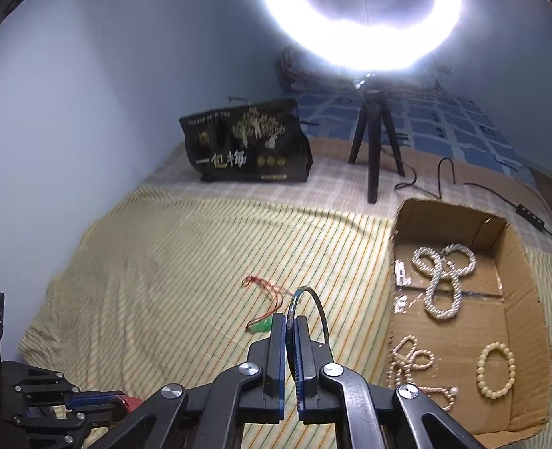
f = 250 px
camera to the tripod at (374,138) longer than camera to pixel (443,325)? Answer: yes
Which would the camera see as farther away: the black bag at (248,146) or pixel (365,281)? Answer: the black bag at (248,146)
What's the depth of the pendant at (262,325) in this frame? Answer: 0.246 m
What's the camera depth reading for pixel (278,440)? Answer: 0.156 m
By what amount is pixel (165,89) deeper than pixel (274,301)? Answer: 0.303 m
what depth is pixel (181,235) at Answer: 0.384 m
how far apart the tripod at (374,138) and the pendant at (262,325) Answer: 0.309 m
